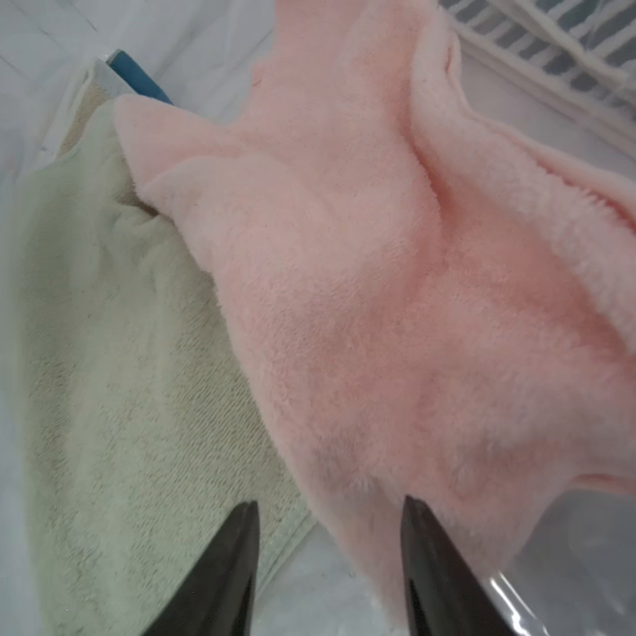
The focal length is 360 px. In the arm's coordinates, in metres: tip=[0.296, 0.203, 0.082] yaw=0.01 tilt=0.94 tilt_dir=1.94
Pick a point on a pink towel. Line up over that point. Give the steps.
Pink towel: pixel (358, 276)
Going straight down, the gripper lands at: (373, 512)
Error right in the image ≈ 0.001 m
Error up in the image ≈ 0.078 m
Image right, in the arm's axes = (cos(yaw), sin(yaw)) = (cos(0.01), sin(0.01)) = (1.000, 0.010)
Image up, in the arm's axes = (-sin(yaw), cos(yaw)) = (-0.010, 1.000)
Move = error right · image right + error up · image up = 0.001 · (1.000, 0.010) + 0.078 · (-0.010, 1.000) = (0.000, 0.078) m
New position = tip + move = (0.296, 0.203) + (0.000, 0.078) = (0.296, 0.281) m
Distance to move = √(0.000² + 0.078²) = 0.078 m
Lined up already (within 0.02 m)? 0.078 ≥ 0.02, so no
